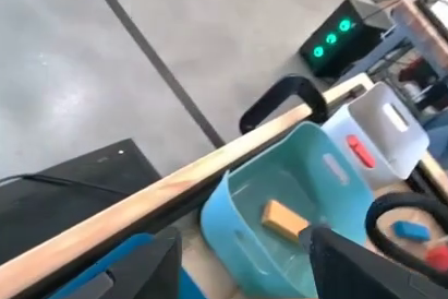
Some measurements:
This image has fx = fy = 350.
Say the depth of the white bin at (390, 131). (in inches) approx. 25.3 inches
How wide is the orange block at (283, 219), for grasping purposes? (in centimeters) approx. 3.3 centimeters
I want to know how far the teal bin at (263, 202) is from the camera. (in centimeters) approx. 43.4 centimeters
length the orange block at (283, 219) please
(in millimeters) approx. 52 millimeters
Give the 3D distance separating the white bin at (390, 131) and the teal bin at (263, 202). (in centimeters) approx. 35.3 centimeters
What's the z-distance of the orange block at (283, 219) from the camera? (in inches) approx. 16.5 inches
